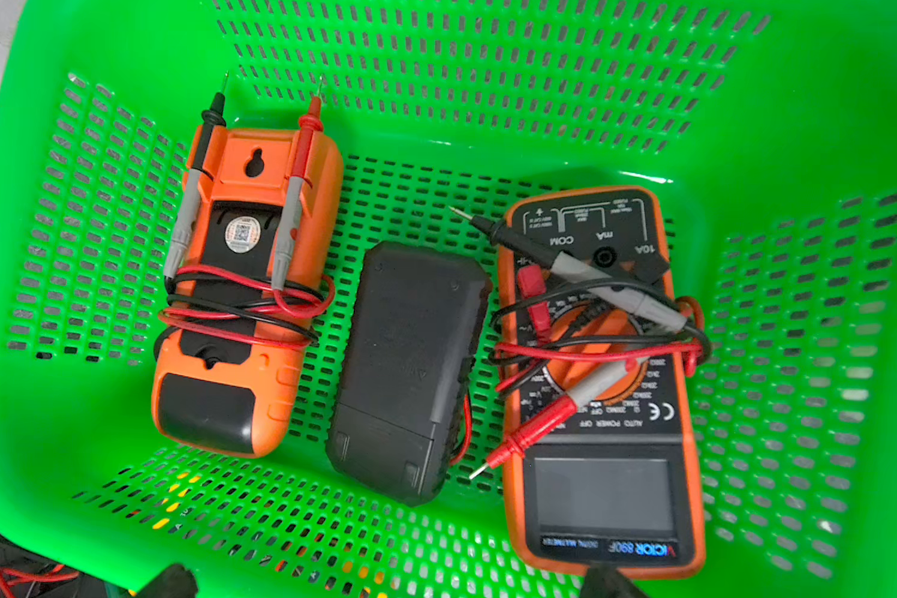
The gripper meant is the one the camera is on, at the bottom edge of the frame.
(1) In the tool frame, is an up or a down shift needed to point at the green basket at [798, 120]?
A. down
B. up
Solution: B
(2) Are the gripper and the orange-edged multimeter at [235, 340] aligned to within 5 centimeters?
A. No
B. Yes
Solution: A
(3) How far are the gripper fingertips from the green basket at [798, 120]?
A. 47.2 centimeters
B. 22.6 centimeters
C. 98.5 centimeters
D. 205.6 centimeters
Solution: B
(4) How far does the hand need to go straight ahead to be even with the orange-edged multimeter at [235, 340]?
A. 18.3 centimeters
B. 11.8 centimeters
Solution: B
